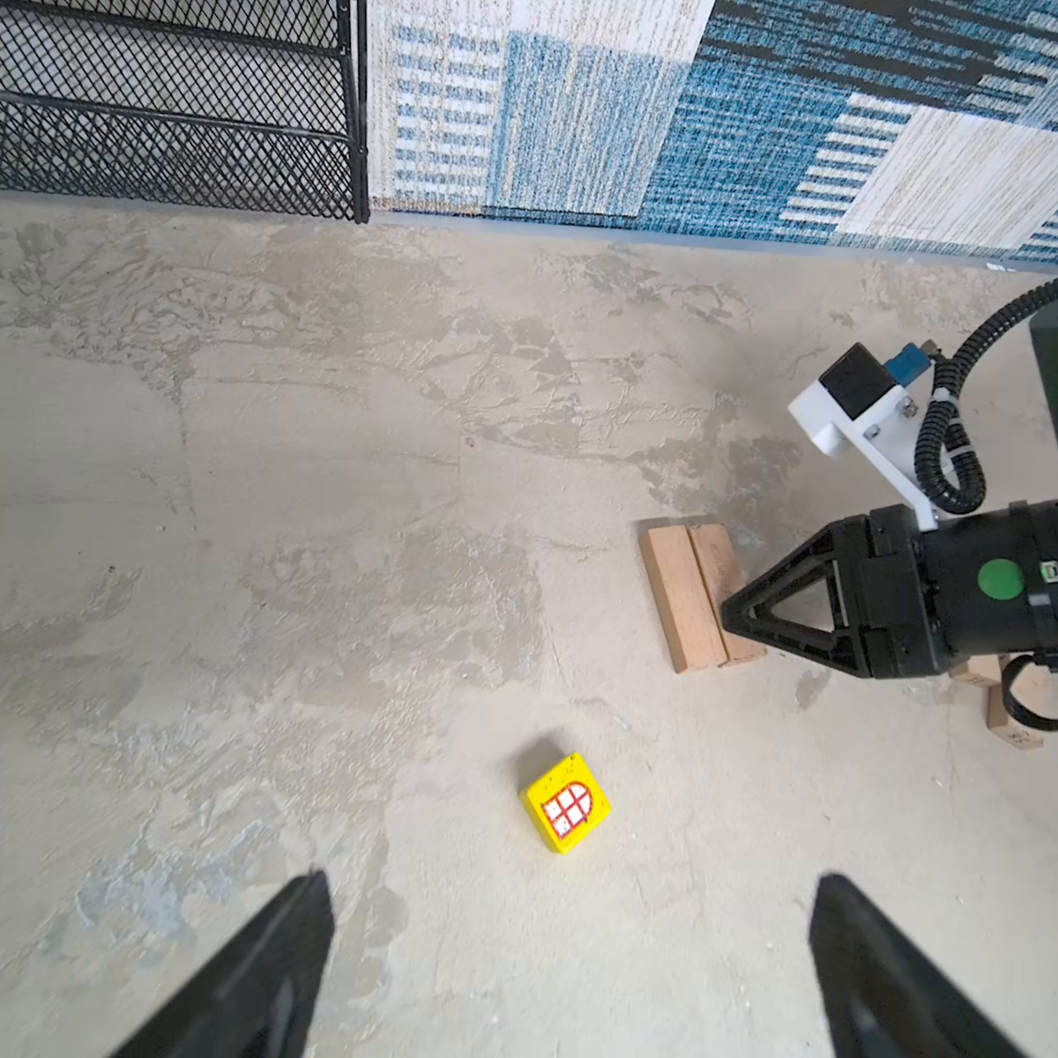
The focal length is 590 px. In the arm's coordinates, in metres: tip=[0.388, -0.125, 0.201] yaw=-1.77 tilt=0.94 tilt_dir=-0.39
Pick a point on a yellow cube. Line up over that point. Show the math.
Yellow cube: at (567, 802)
Going straight down, the gripper lands at: (455, 830)
Gap right in the picture ≈ 0.045 m
Gap up in the picture ≈ 0.009 m
Picture right, in the arm's axes = (cos(yaw), sin(yaw)) = (cos(-1.77), sin(-1.77)) = (-0.198, -0.980)
Picture up, in the arm's axes = (-sin(yaw), cos(yaw)) = (0.980, -0.198)
Move = gap right × picture right + gap up × picture up = 0.045 × (-0.198, -0.980) + 0.009 × (0.980, -0.198) = (0.000, -0.046) m
Goal = tip + move = (0.388, -0.125) + (0.000, -0.046) = (0.388, -0.171) m
Length of the move = √(0.000² + (-0.046)²) = 0.046 m
Lined up to begin with (within 0.02 m)? 0.046 ≥ 0.02, so no
